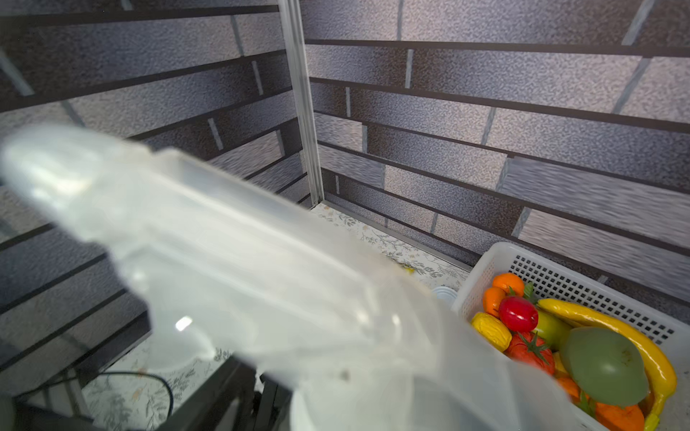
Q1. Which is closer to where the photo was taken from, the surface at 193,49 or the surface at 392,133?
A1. the surface at 193,49

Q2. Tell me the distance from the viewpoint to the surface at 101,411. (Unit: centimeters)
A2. about 45 cm

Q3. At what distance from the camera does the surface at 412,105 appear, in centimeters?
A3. about 56 cm

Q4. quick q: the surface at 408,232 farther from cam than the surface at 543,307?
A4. yes

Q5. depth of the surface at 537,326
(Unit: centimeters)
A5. about 46 cm

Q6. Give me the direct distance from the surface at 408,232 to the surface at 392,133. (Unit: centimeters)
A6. about 29 cm

